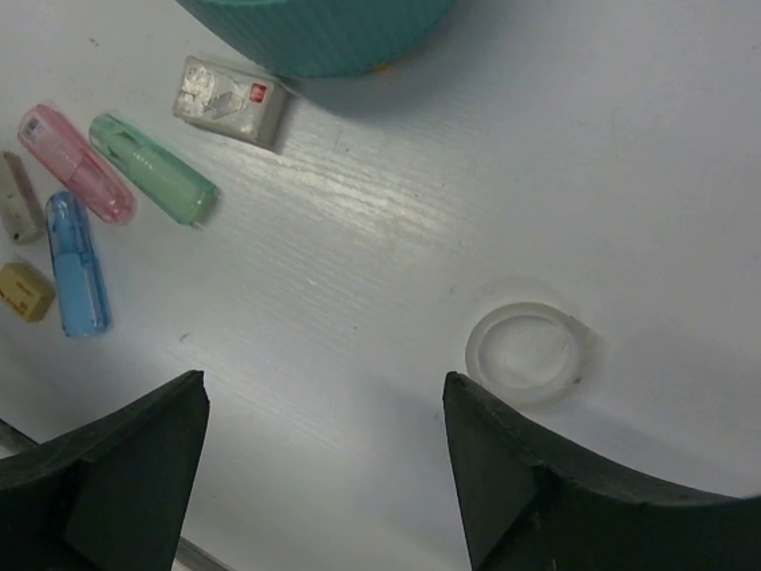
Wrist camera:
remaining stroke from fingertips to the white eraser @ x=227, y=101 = 17 cm
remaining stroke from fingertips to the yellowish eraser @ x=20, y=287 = 13 cm
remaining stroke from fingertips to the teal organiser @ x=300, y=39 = 13 cm
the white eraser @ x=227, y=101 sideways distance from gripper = Left by 5 cm
